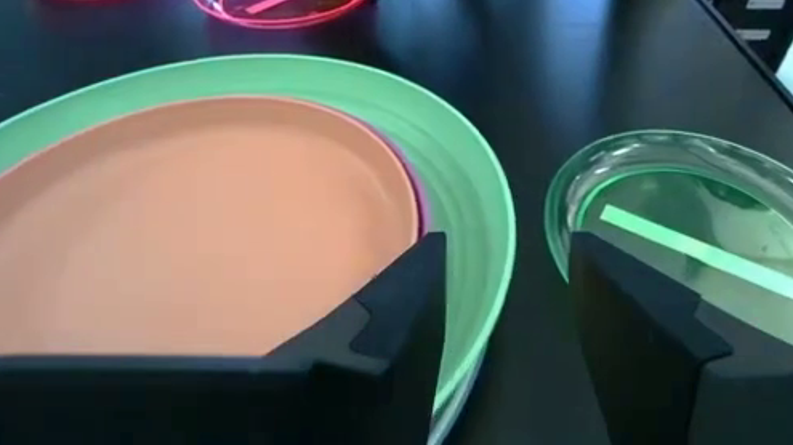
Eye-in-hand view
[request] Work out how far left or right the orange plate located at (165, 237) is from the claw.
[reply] Left by 14.7 cm.
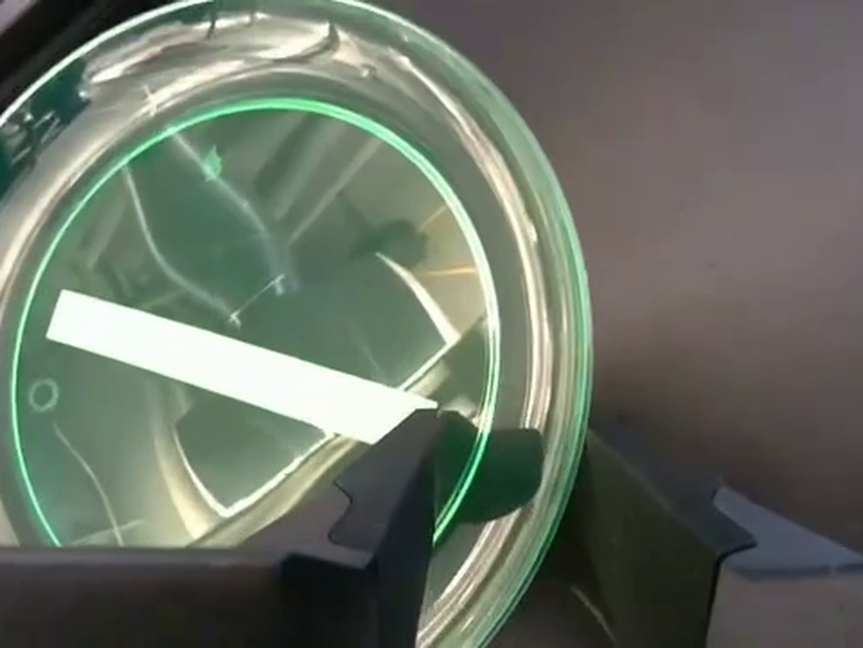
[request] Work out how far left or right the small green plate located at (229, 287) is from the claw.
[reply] Left by 6.1 cm.
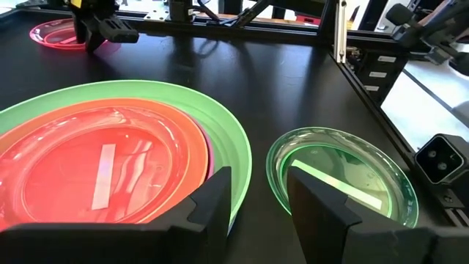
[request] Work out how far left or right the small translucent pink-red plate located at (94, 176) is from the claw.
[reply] Left by 13.3 cm.
